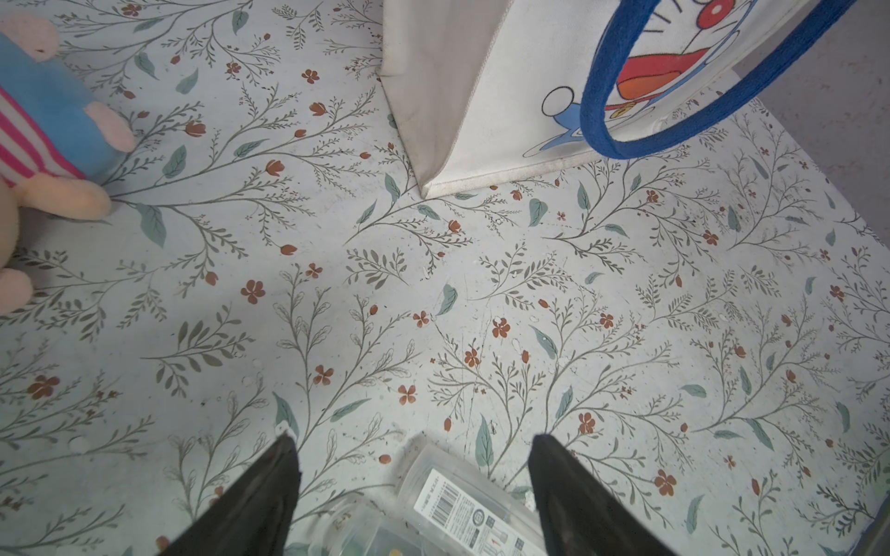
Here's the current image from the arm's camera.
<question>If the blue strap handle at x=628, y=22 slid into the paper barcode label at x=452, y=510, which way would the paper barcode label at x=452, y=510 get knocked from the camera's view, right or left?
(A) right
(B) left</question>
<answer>B</answer>
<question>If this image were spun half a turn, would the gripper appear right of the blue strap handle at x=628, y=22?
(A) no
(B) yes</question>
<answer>B</answer>
